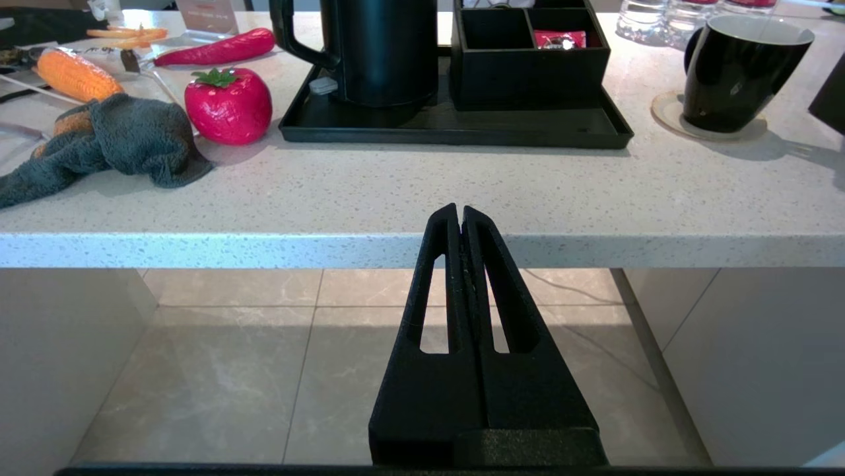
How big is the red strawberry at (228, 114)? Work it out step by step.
Physical size ≈ 7.1 cm
Edge pixels: (228, 69), (228, 144)
Size in pixels = 144 - 69 = 75 px
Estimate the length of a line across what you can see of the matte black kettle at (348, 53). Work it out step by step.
Physical size ≈ 16.4 cm
Edge pixels: (292, 53), (436, 53)
Size in pixels = 436 - 292 = 144 px
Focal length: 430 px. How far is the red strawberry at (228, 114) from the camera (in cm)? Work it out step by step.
Depth = focal length × physical size / size in pixels = 430 × 7.1 / 75 = 40.7 cm
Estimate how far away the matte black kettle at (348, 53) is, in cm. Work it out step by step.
Depth = focal length × physical size / size in pixels = 430 × 16.4 / 144 = 49.0 cm
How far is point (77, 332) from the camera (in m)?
1.136
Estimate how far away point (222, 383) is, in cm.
126.8
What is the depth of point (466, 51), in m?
0.476
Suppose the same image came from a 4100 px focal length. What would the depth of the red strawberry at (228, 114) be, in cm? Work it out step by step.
Depth = focal length × physical size / size in pixels = 4100 × 7.1 / 75 = 388.1 cm
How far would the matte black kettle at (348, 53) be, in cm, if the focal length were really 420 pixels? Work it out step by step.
Depth = focal length × physical size / size in pixels = 420 × 16.4 / 144 = 47.8 cm
